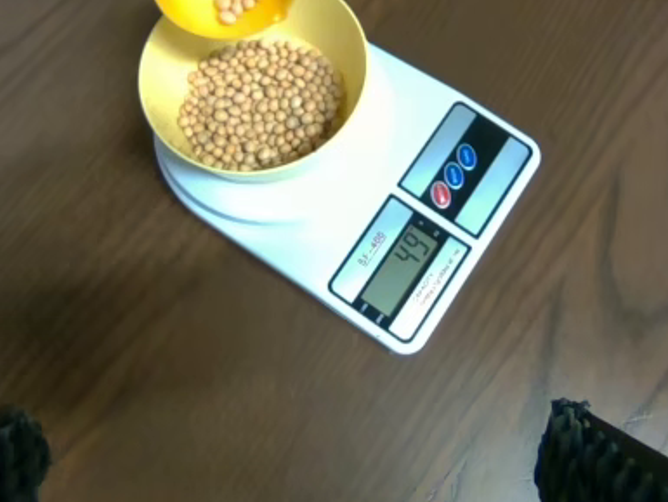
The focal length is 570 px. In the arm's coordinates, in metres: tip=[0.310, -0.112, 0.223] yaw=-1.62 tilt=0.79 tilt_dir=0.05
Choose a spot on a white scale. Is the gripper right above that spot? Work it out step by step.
White scale: pixel (373, 228)
Where the gripper would land: (333, 439)
Gap right in the picture ≈ 0.024 m
Gap up in the picture ≈ 0.113 m
Picture right, in the arm's axes = (cos(yaw), sin(yaw)) = (cos(-1.62), sin(-1.62)) = (-0.049, -0.999)
Picture up, in the arm's axes = (-sin(yaw), cos(yaw)) = (0.999, -0.049)
Move = gap right * picture right + gap up * picture up = 0.024 * (-0.049, -0.999) + 0.113 * (0.999, -0.049) = (0.112, -0.030) m
New position = tip + move = (0.310, -0.112) + (0.112, -0.030) = (0.422, -0.142) m
Length of the move = sqrt(0.112^2 + (-0.030)^2) = 0.116 m
Lined up (within 0.02 m)? 0.116 >= 0.02, so no
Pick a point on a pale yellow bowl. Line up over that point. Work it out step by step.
Pale yellow bowl: pixel (320, 25)
Where the gripper would land: (333, 439)
Gap right in the picture ≈ -0.004 m
Gap up in the picture ≈ 0.219 m
Picture right, in the arm's axes = (cos(yaw), sin(yaw)) = (cos(-1.62), sin(-1.62)) = (-0.049, -0.999)
Picture up, in the arm's axes = (-sin(yaw), cos(yaw)) = (0.999, -0.049)
Move = gap right * picture right + gap up * picture up = -0.004 * (-0.049, -0.999) + 0.219 * (0.999, -0.049) = (0.219, -0.007) m
New position = tip + move = (0.310, -0.112) + (0.219, -0.007) = (0.529, -0.119) m
Length of the move = sqrt(0.219^2 + (-0.007)^2) = 0.219 m
Lined up before the move (within 0.02 m)? 0.219 >= 0.02, so no
